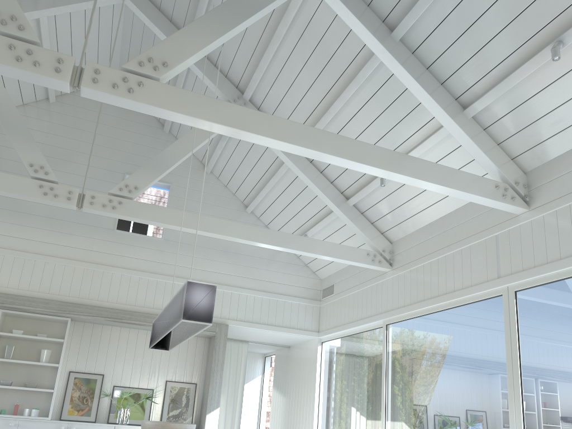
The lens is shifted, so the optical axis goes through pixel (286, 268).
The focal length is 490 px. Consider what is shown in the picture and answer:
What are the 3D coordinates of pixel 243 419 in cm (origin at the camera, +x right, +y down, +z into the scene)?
(-94, 334, 1086)

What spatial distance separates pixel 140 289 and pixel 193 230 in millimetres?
2311

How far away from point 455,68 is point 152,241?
5258 mm

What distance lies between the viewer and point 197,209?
8355 millimetres

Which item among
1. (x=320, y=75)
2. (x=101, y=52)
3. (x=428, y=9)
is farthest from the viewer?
(x=101, y=52)

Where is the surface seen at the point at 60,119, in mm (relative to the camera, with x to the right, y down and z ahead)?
(-3613, -2378, 7874)

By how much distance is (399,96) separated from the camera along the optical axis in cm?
515

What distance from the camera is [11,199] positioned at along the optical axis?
7321 mm

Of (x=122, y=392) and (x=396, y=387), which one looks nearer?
(x=396, y=387)

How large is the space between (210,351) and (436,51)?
547cm

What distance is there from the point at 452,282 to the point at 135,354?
493 cm

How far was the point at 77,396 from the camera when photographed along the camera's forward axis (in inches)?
287

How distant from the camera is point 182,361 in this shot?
799 cm

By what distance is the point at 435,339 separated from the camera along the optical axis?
565cm

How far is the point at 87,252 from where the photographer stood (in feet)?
24.7

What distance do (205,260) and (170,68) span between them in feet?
15.7

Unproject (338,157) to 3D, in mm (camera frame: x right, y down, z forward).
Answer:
(422, -900, 3980)

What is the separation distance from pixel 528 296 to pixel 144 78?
375 centimetres

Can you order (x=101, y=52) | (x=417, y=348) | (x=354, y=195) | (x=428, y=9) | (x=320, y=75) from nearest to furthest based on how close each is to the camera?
(x=428, y=9) < (x=320, y=75) < (x=417, y=348) < (x=354, y=195) < (x=101, y=52)

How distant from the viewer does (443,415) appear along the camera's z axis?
209 inches

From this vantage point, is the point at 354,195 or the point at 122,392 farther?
the point at 122,392

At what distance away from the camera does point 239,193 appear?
28.1ft

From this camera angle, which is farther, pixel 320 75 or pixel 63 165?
pixel 63 165
